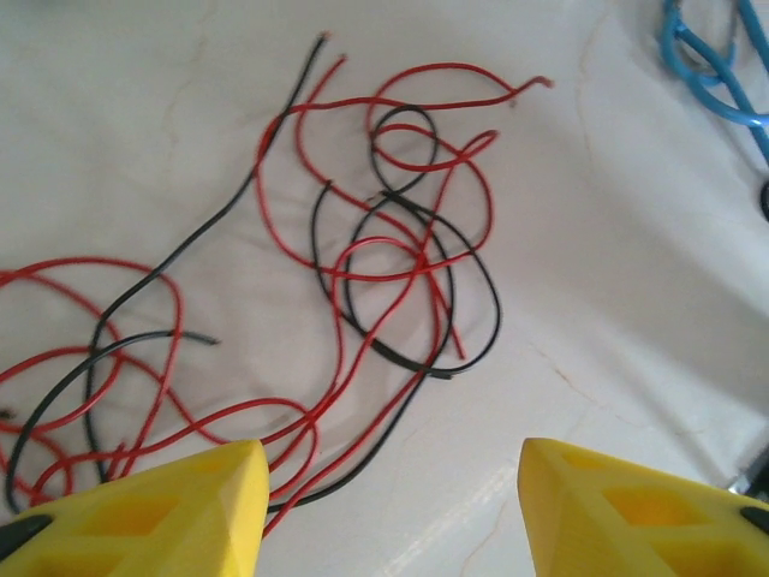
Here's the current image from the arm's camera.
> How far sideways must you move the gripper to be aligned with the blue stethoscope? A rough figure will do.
24 cm right
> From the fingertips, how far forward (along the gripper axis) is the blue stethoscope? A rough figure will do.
32 cm
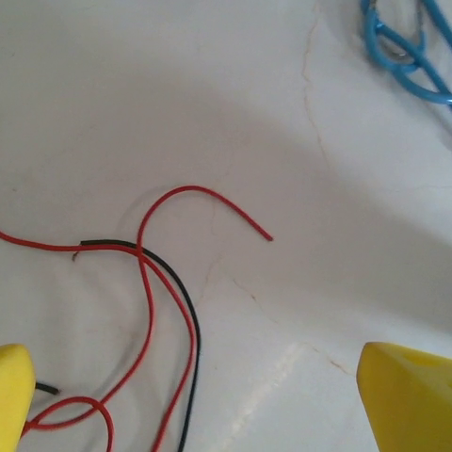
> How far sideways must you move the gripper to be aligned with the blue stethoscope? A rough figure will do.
20 cm right
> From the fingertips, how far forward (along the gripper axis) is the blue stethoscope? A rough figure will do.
31 cm
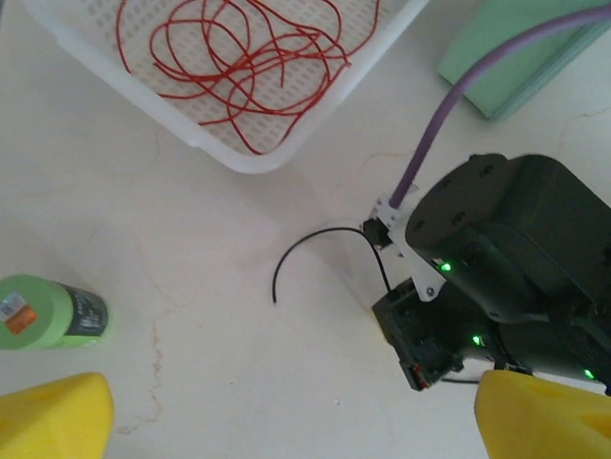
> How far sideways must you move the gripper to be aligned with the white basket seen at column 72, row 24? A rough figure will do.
19 cm left
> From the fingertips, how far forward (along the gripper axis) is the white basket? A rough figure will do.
32 cm
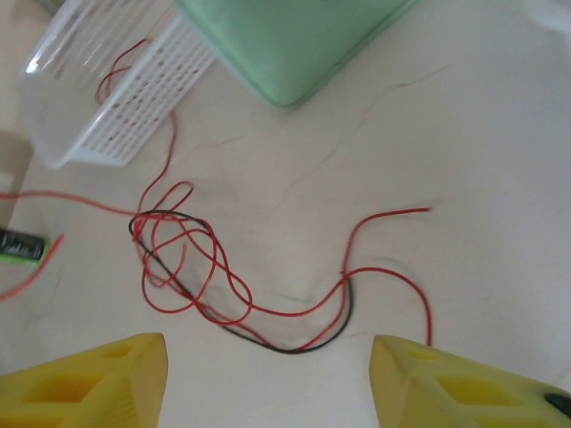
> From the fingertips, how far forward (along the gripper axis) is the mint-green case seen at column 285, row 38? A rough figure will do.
31 cm
